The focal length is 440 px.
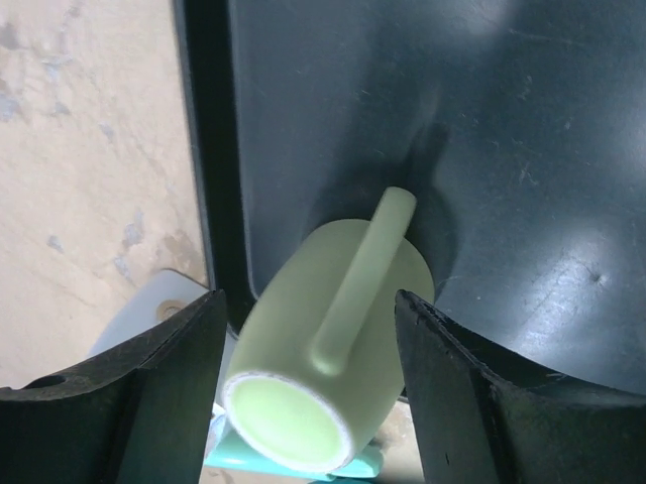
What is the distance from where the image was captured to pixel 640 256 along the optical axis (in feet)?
0.620

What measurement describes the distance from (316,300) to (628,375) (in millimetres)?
166

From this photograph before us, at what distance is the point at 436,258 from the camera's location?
0.226 metres

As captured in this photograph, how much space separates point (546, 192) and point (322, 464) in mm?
148

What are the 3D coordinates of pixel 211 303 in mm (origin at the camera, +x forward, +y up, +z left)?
(124, -17, 32)

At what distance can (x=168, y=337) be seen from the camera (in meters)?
0.098

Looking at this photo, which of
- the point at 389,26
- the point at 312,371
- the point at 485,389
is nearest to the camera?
the point at 485,389

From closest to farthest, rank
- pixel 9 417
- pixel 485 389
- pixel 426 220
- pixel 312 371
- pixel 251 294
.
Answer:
pixel 9 417 < pixel 485 389 < pixel 312 371 < pixel 426 220 < pixel 251 294

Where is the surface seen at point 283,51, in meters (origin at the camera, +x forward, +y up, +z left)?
(0.204, 0.088, 0.019)

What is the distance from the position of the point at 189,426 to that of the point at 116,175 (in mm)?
228

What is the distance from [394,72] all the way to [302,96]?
0.046 metres

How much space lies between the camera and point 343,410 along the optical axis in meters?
0.155

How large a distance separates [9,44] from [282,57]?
189mm

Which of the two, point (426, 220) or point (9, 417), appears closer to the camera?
point (9, 417)

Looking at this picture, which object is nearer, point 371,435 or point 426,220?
point 371,435

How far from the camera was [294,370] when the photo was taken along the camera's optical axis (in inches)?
6.15

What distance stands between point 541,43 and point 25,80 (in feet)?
0.965

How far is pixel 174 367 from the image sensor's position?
9.1 cm

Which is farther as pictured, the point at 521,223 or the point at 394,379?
the point at 521,223

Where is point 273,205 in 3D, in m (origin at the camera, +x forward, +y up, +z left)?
(0.247, 0.021, 0.028)

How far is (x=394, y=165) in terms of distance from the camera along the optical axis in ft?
0.691

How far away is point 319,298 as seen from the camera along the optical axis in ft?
0.567

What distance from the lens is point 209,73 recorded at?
0.682 ft
